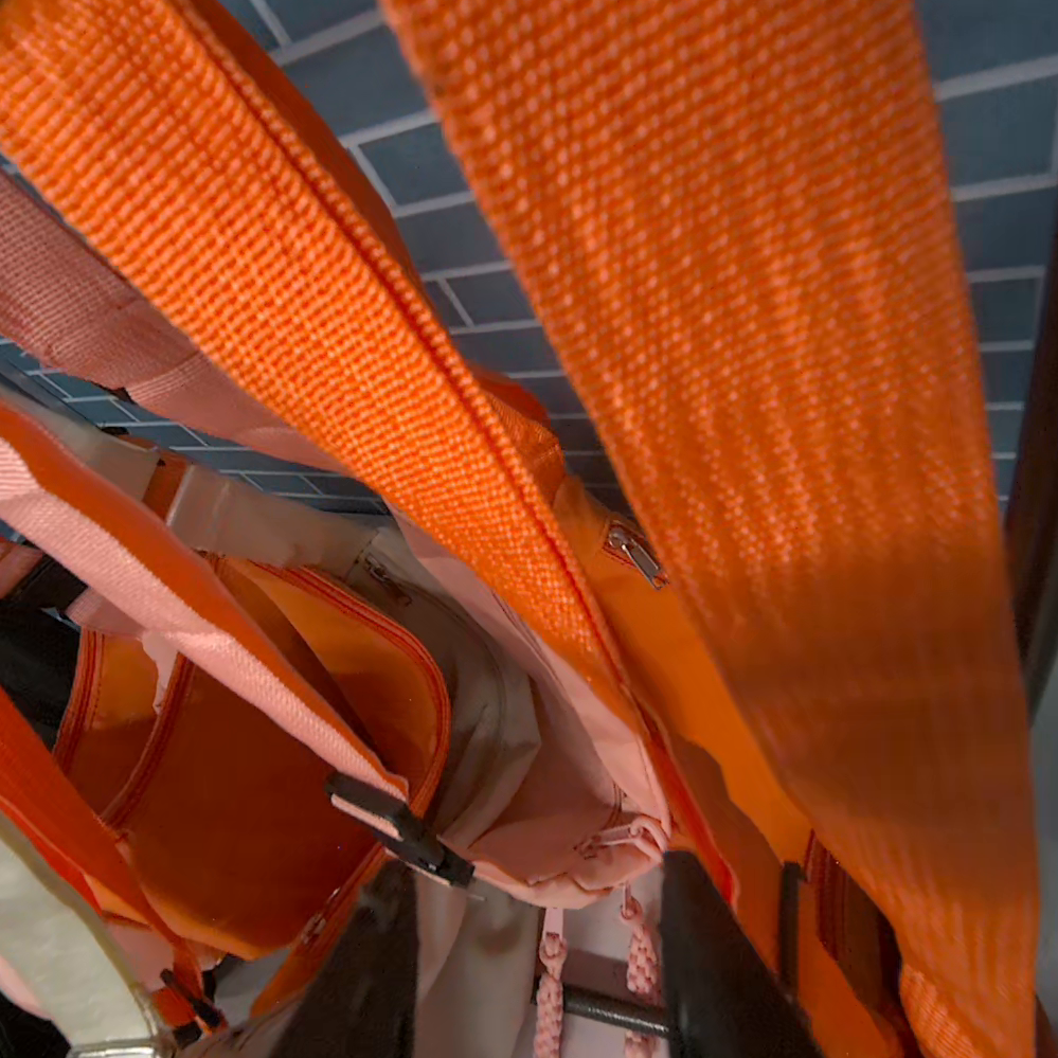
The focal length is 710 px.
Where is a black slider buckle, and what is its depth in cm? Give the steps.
Position in the image: (406, 838)
Edges: (333, 774), (466, 886)
Apparent span = sqrt((466 - 333)**2 + (886 - 774)**2) = 174 px
Real span ~ 6.9 cm
Distance from the camera = focal length * real span / apparent span = 710 * 6.9 / 174 = 28.2 cm
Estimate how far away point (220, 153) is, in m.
0.075
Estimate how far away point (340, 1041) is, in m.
0.065
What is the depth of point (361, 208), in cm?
8.2
